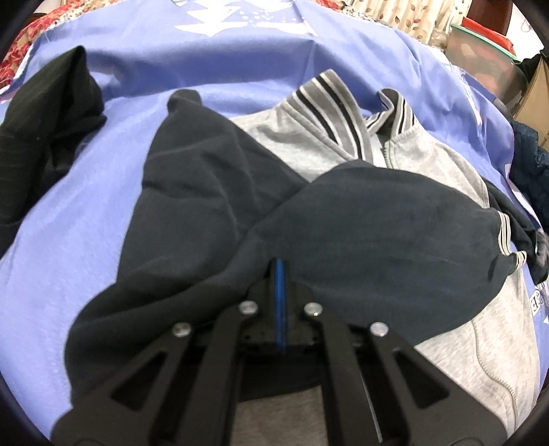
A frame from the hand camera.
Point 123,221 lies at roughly 10.3 cm from the camera.
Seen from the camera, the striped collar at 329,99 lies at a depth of 14.8 cm.
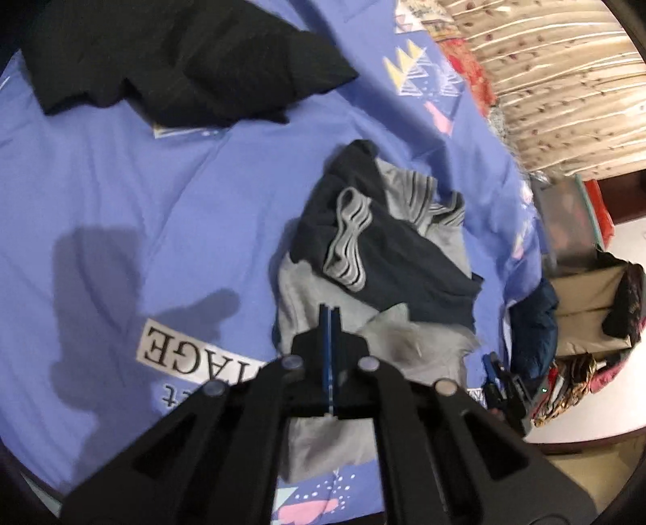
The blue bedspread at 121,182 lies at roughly 14.3 cm from the camera.
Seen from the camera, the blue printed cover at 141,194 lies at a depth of 15.5 cm.
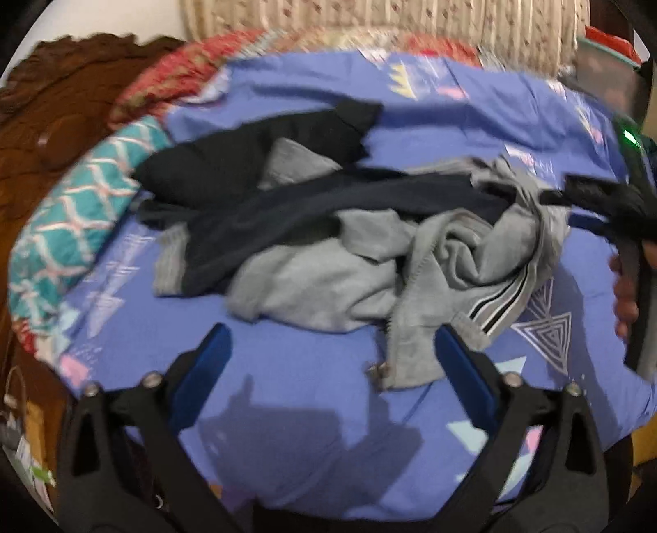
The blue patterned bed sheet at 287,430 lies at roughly 17.3 cm from the camera.
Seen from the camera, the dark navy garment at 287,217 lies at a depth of 25.3 cm.
